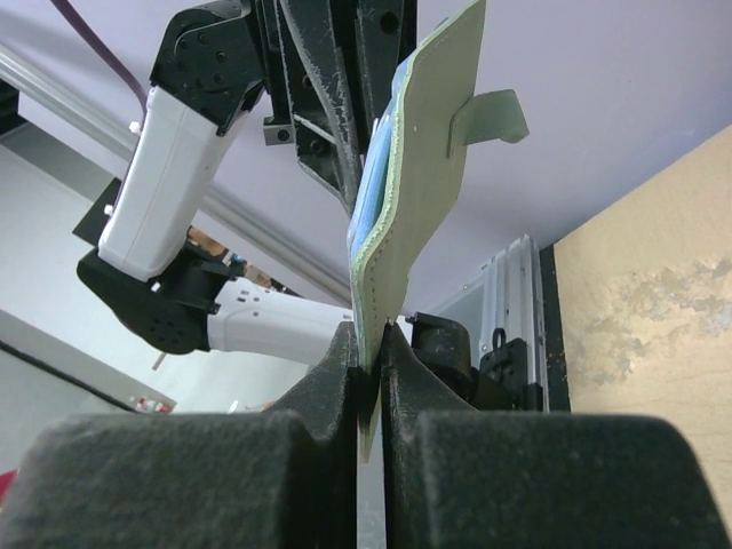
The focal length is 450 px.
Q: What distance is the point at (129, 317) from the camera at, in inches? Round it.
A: Approximately 16 inches.
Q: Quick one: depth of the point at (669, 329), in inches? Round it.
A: Approximately 16 inches.
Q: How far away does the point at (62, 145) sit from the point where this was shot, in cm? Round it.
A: Approximately 312 centimeters.
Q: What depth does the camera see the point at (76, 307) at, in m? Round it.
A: Approximately 2.62 meters.
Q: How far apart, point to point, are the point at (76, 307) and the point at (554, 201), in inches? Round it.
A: Approximately 112 inches.
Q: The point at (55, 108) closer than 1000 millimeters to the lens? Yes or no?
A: Yes.
